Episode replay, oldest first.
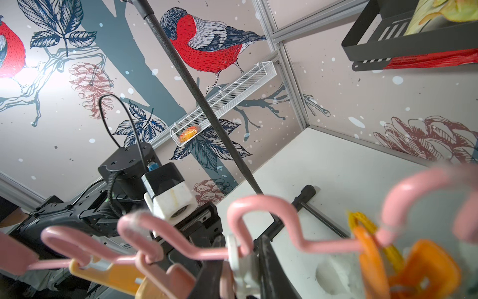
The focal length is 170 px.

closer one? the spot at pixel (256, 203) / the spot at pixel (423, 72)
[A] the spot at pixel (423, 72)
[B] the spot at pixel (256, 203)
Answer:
B
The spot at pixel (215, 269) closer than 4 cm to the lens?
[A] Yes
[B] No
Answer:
B
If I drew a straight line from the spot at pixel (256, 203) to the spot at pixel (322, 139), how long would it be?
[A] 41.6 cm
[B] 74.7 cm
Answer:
B
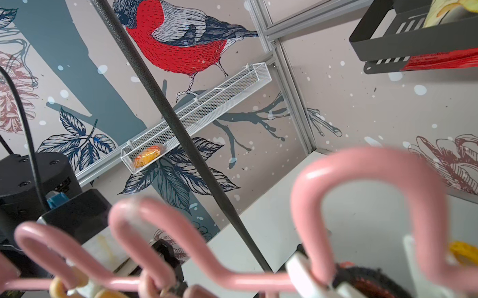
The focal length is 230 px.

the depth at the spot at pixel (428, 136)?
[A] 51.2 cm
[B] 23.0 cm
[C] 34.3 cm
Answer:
A
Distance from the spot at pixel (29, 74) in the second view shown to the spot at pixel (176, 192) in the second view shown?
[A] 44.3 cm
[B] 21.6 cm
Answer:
A
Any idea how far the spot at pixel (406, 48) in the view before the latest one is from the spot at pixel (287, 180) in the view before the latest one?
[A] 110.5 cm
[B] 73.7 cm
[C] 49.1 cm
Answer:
C
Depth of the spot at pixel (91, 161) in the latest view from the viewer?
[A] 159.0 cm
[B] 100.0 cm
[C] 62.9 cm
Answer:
C
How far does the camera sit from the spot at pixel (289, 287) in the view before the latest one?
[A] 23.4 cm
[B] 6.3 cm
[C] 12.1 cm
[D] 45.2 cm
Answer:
B
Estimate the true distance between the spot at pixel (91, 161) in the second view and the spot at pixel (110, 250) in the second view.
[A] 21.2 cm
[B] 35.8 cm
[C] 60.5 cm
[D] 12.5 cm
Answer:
C
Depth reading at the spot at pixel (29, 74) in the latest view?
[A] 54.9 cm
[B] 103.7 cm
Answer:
A
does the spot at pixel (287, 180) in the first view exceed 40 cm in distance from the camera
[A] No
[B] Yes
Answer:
B
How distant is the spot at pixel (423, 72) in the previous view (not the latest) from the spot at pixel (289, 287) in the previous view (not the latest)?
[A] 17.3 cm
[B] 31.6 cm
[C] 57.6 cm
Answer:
C
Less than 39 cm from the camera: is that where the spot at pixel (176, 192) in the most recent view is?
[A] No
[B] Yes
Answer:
A
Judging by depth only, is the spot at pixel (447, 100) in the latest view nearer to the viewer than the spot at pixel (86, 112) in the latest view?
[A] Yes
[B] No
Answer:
A
